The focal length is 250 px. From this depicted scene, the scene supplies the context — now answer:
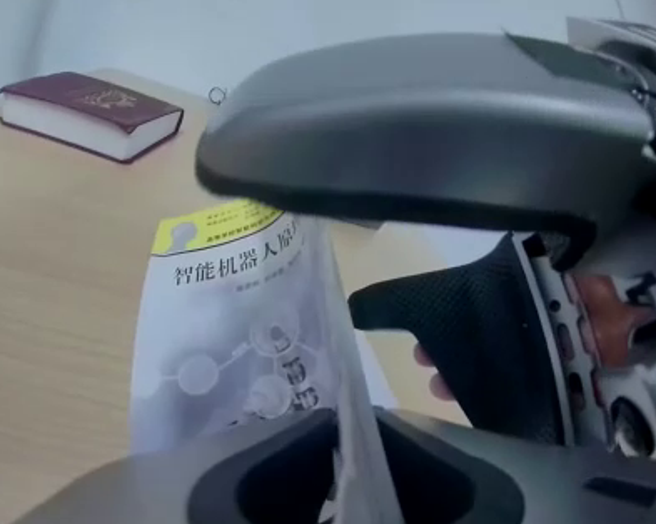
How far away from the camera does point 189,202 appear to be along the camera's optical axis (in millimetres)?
257

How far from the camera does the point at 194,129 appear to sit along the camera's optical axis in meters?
0.417

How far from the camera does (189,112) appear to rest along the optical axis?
18.57 inches

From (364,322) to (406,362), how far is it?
14.0 centimetres

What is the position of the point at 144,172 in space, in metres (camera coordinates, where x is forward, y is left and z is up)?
(0.254, 0.211, 0.106)

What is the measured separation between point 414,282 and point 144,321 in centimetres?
16.7

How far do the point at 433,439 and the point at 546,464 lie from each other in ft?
0.094

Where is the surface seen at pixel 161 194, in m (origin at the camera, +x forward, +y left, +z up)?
(0.242, 0.176, 0.074)

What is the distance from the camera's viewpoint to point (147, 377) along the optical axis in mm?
116

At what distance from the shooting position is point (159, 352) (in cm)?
13.0

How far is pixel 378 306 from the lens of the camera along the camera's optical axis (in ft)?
0.433

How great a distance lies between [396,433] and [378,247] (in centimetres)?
37.9

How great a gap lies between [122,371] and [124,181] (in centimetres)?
21.1

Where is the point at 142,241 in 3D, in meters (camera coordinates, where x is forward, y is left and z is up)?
(0.188, 0.154, 0.020)

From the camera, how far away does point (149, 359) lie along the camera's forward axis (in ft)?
0.408

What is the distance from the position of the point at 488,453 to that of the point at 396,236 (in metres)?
0.511

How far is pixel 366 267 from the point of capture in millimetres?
349

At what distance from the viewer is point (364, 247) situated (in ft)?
1.297
